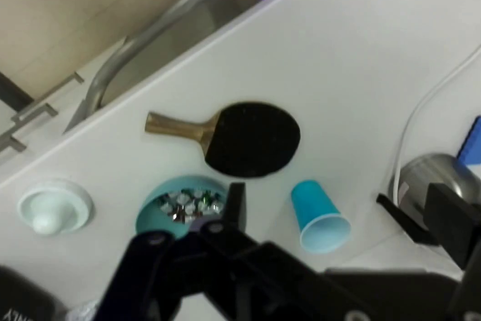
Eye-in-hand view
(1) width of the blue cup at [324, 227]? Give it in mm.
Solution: 69
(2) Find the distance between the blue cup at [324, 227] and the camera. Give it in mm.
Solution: 555
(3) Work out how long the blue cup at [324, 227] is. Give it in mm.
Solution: 126
